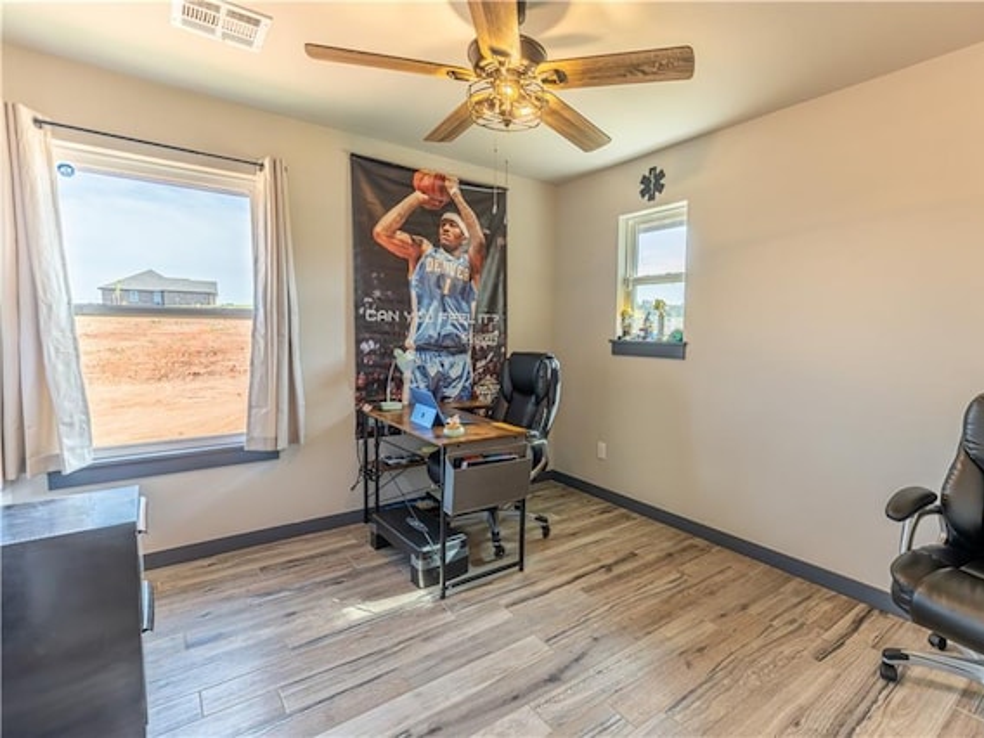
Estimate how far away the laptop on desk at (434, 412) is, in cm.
268.5
